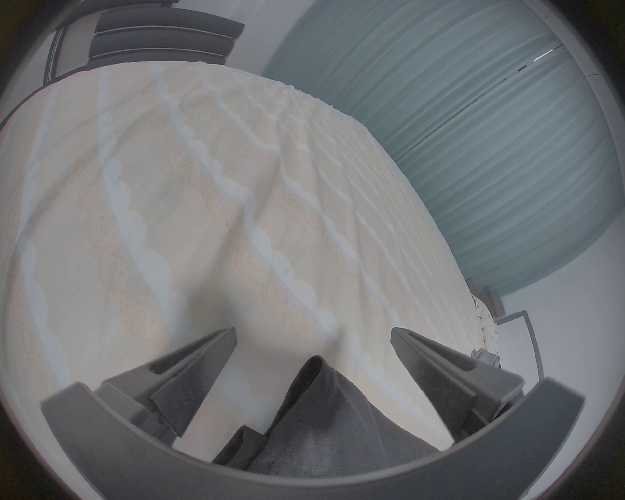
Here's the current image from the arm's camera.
Q1. I want to know how far the surface at (465, 266) is from the camera.
A1. About 1285 millimeters

Q2. Does the surface at (204, 232) lie beyond 200 millimeters of the camera? Reply YES or NO.
A2. NO

Q3. Checking: how far is the surface at (325, 295) from my camera right now?
A3. About 136 millimeters

Q4. Which one is less deep in the scene, the surface at (164, 210) or the surface at (440, 294)?
A4. The surface at (164, 210)

Q5. Find the depth of the surface at (287, 115).
A5. About 261 millimeters

